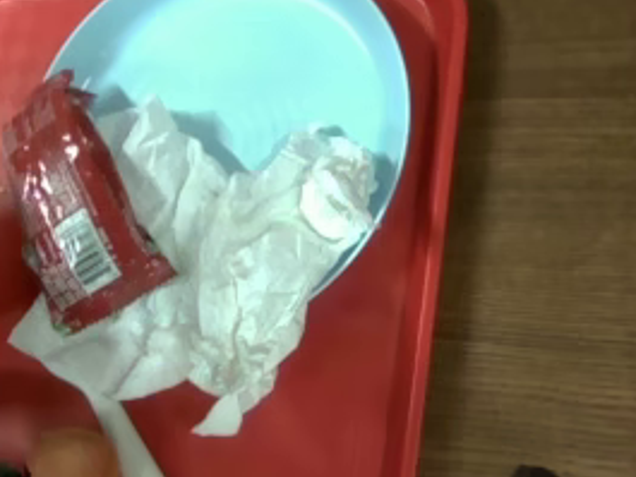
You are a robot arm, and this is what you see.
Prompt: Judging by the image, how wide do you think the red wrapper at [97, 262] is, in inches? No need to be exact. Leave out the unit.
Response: 2

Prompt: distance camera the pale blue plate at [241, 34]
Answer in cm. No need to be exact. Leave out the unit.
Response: 36

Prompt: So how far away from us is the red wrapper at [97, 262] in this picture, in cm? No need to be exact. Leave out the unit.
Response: 32

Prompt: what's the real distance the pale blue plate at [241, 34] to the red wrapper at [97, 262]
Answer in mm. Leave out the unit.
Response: 127

